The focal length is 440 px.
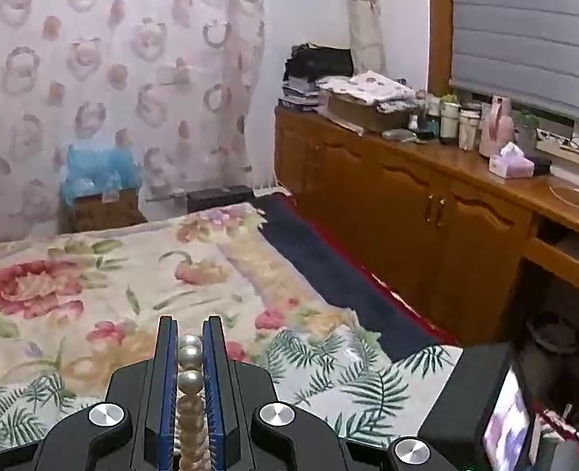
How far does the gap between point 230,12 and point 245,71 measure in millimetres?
320

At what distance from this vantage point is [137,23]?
1774 mm

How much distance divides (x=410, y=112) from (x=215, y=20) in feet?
3.397

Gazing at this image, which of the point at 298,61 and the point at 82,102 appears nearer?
the point at 82,102

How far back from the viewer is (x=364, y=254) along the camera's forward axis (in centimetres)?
196.7

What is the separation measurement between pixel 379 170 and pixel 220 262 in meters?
0.859

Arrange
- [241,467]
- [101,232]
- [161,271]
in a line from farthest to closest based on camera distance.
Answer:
[101,232] > [161,271] > [241,467]

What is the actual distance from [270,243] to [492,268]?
0.773 meters

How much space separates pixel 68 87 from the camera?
172.3cm

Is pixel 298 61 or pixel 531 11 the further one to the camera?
pixel 298 61

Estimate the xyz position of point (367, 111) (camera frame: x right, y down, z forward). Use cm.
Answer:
(34.6, -51.9, 179.8)

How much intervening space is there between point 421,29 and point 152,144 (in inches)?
57.29

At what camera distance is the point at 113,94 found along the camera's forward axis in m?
1.857

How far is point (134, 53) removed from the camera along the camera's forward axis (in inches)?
71.88

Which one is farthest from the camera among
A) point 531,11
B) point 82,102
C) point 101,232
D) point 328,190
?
point 328,190

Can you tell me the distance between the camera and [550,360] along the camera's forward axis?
4.537 feet

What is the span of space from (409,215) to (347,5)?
3.919ft

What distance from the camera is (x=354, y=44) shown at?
2090mm

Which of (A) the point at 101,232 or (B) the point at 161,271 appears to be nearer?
(B) the point at 161,271

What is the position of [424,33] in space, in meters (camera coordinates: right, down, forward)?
(0.694, -0.942, 1.878)

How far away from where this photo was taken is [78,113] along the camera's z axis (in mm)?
1800

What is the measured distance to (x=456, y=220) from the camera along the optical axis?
1492 mm

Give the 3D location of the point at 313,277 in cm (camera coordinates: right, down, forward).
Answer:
(7.0, 11.8, 121.8)
